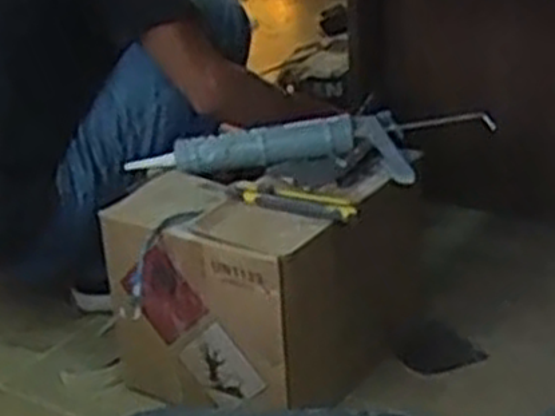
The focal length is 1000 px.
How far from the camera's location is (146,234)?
114.7 centimetres

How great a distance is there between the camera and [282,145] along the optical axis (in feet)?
4.187

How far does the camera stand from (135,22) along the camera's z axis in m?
1.377

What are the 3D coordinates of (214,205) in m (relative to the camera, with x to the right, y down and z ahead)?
(-0.074, -0.003, 1.177)

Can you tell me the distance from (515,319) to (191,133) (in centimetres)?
50.5

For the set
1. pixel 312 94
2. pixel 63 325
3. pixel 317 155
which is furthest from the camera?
pixel 312 94

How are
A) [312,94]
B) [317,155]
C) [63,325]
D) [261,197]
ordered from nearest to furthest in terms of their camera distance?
1. [261,197]
2. [317,155]
3. [63,325]
4. [312,94]

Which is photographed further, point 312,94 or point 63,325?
point 312,94

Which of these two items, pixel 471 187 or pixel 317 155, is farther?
pixel 471 187

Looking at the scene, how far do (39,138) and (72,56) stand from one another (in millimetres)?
116

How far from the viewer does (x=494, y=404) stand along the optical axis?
1202 mm

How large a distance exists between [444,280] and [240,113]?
406 millimetres

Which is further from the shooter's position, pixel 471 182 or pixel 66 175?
pixel 471 182

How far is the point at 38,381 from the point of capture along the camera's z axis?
1.331 m

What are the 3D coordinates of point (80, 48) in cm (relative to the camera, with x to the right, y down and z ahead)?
(-25.7, -20.8, 133.4)

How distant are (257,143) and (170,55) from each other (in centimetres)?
15.8

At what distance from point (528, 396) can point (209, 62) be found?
0.595m

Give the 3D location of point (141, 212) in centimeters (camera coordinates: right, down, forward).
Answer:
(-16.3, 0.5, 120.0)

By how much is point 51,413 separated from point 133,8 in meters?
0.544

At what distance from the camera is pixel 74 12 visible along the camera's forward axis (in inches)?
51.45

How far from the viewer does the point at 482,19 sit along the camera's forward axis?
5.058 feet

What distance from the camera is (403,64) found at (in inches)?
60.23

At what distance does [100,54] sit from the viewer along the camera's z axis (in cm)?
135.3
